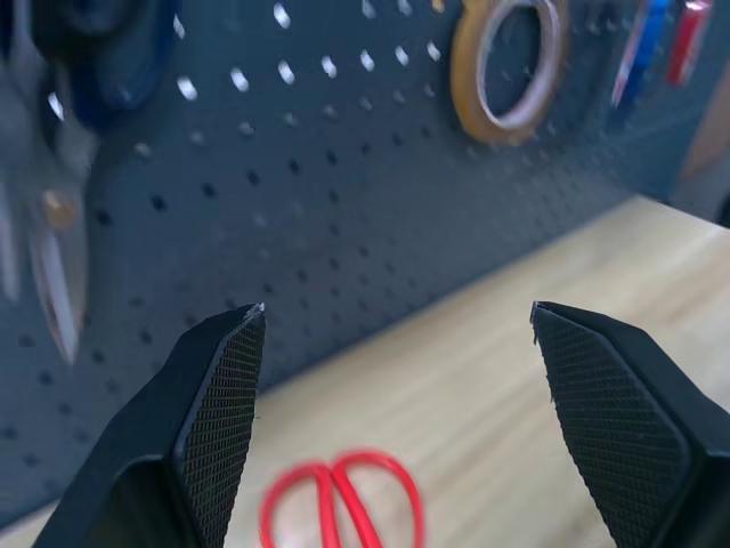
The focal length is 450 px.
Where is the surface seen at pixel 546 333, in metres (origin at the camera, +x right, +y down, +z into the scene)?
(0.041, 0.013, 0.102)

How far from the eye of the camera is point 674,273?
17.42 inches

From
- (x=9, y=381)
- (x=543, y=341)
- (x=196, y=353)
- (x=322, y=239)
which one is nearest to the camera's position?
(x=196, y=353)

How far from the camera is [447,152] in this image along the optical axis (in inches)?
11.88

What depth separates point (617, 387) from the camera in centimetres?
7.3

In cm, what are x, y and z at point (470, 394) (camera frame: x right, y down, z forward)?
(7.5, 8.4, 32.0)

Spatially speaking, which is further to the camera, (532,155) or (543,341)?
(532,155)

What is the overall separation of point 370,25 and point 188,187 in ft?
0.387

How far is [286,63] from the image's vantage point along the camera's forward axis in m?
0.203

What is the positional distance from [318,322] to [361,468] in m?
0.099

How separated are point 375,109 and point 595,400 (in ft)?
0.674

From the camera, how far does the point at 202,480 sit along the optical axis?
65mm

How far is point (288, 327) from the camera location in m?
0.299

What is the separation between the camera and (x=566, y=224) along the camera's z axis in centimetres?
47.4

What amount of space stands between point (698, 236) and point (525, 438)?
37.1cm

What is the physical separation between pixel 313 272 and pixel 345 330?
0.068m

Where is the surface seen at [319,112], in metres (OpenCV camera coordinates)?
(-0.023, -0.083, 0.227)

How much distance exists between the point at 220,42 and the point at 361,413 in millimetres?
233

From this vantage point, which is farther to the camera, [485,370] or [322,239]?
[485,370]

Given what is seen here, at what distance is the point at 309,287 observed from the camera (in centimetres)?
29.3

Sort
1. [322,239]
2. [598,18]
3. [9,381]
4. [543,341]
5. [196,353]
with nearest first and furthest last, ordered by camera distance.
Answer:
[196,353] < [543,341] < [9,381] < [322,239] < [598,18]

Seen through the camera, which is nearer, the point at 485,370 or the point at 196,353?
the point at 196,353

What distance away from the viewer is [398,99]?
0.832ft
